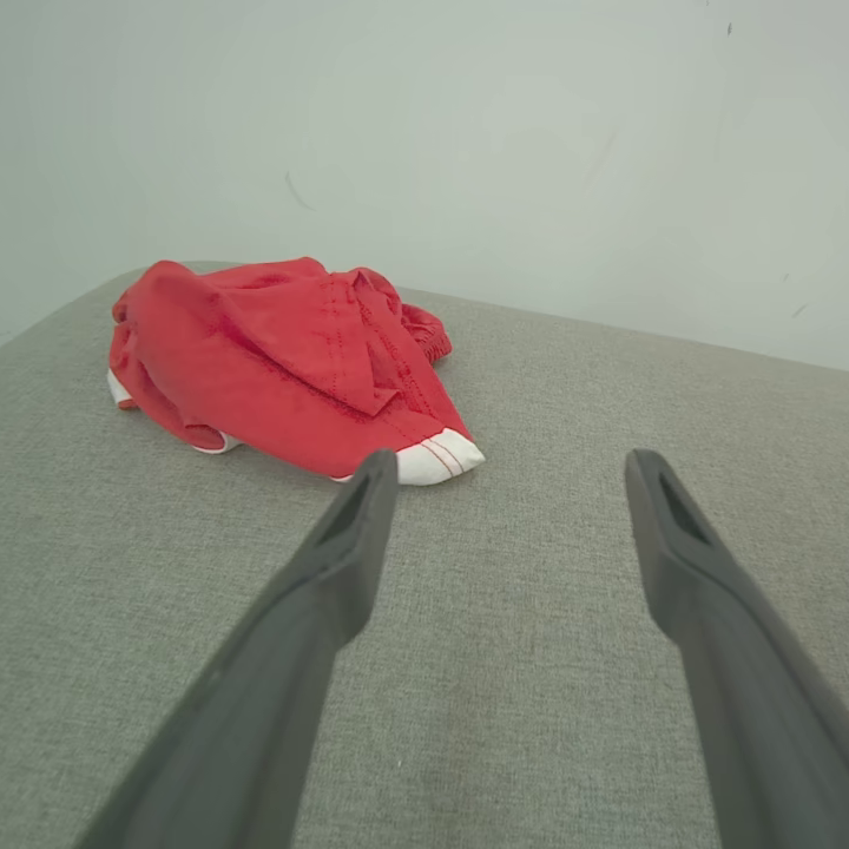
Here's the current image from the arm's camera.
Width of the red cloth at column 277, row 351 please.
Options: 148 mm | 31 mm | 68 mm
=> 148 mm
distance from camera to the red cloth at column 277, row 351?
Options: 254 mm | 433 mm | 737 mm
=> 254 mm
